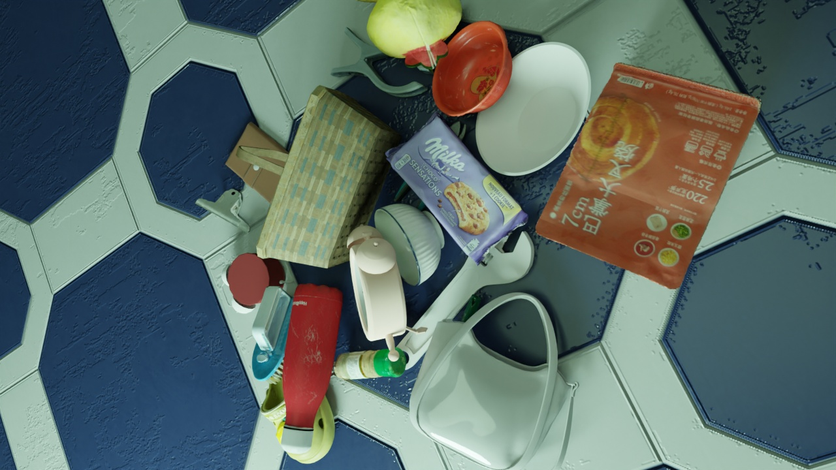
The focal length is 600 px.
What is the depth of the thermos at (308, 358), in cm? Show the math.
Opposite edges: (320, 285), (294, 454)
Real span across the view ≈ 24.9 cm
Span in the image = √((320 − 294)² + (454 − 285)²) = 171 px
Depth = focal length × real span ÷ span in the image = 600 × 24.9 ÷ 171 = 87.4 cm
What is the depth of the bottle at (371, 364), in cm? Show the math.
Opposite edges: (333, 366), (408, 362)
Real span across the view ≈ 10.8 cm
Span in the image = √((408 − 333)² + (366 − 362)²) = 75 px
Depth = focal length × real span ÷ span in the image = 600 × 10.8 ÷ 75 = 86.4 cm
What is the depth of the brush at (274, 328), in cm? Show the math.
Opposite edges: (277, 286), (261, 381)
Real span across the view ≈ 14.5 cm
Span in the image = √((277 − 261)² + (381 − 286)²) = 96 px
Depth = focal length × real span ÷ span in the image = 600 × 14.5 ÷ 96 = 90.6 cm
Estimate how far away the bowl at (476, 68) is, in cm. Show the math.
Opposite edges: (475, 21), (475, 113)
Real span across the view ≈ 12.1 cm
Span in the image = 113 − 21 = 92 px
Depth = focal length × real span ÷ span in the image = 600 × 12.1 ÷ 92 = 78.9 cm
